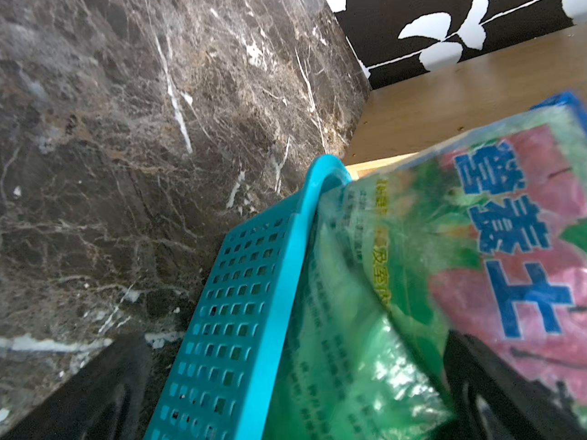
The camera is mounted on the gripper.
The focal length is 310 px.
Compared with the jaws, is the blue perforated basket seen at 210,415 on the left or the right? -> left
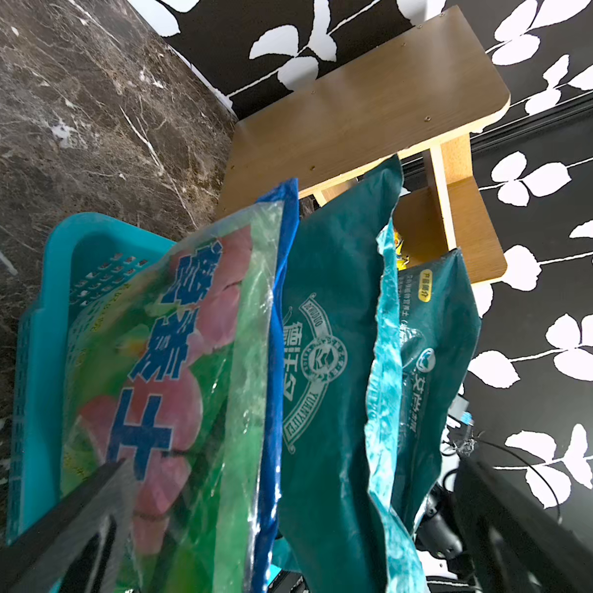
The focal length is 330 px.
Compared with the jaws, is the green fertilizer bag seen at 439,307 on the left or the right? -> right
